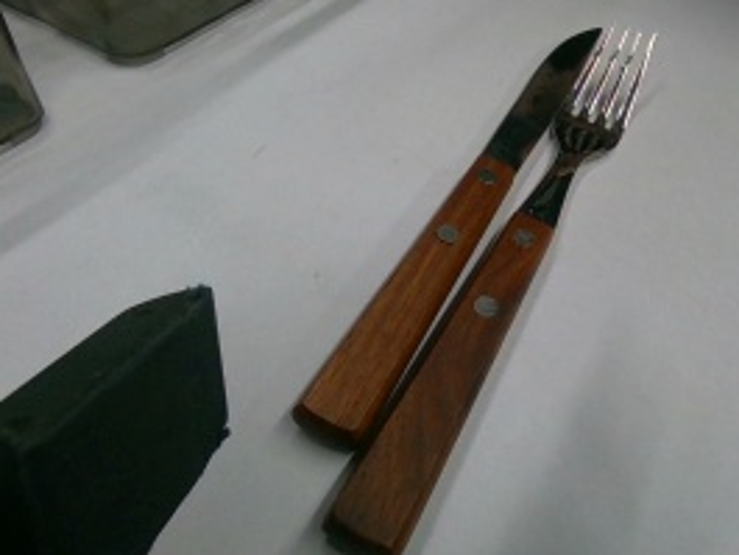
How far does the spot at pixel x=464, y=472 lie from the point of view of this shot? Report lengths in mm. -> about 130 millimeters
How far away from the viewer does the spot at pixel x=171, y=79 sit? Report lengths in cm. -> about 21.1 centimeters
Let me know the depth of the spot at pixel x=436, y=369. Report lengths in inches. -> about 5.3 inches
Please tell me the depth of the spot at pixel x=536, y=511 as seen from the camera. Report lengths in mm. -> about 125 millimeters
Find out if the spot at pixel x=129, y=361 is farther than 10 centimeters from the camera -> no
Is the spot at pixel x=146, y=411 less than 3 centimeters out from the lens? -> no
